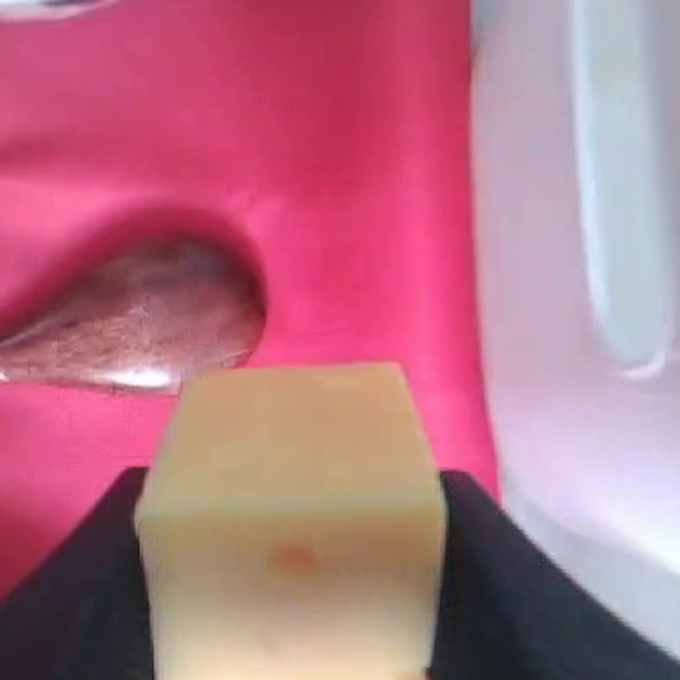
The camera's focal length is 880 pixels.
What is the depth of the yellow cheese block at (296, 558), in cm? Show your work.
Physical size ≈ 3.2 cm
Edges: (144, 558), (441, 558)
Size in the image = 441 - 144 = 297 px
Distance from the camera = focal length · physical size / size in the image = 880 · 3.2 / 297 = 9.5 cm
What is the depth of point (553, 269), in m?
0.169
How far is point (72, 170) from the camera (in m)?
0.231
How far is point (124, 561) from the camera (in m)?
0.091
